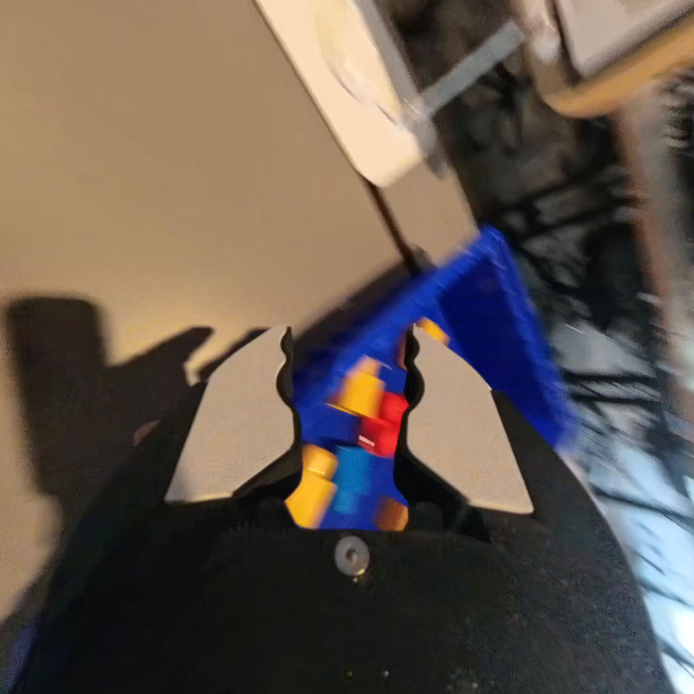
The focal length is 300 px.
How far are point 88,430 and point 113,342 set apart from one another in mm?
60

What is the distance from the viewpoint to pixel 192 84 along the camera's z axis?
0.242 meters

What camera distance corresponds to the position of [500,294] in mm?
330

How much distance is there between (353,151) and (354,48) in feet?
0.366

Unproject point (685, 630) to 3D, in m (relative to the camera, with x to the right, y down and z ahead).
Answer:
(3.366, 2.812, 2.919)

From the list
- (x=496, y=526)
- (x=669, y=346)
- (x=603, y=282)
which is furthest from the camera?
(x=603, y=282)

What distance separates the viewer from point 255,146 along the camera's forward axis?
269mm

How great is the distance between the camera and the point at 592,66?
0.787 ft

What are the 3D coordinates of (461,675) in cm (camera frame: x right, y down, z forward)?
(1.5, 4.3, 3.9)

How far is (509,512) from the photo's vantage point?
0.061m

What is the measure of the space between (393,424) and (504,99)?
7.551ft

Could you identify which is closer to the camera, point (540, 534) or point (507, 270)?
point (540, 534)

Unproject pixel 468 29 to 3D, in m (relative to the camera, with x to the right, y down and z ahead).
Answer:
(0.777, -2.012, 1.874)

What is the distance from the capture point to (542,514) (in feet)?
0.199

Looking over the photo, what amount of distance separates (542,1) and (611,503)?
3.628 meters

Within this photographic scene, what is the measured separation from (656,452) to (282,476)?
9.217ft

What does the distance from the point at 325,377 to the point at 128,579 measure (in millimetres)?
137

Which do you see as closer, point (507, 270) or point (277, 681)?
point (277, 681)

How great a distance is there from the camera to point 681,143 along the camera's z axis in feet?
5.352

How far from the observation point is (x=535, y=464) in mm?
70

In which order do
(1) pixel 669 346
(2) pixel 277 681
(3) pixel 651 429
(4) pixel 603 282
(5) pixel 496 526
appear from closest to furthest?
(2) pixel 277 681
(5) pixel 496 526
(1) pixel 669 346
(4) pixel 603 282
(3) pixel 651 429

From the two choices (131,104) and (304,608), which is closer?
(304,608)

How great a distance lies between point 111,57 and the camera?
212 millimetres
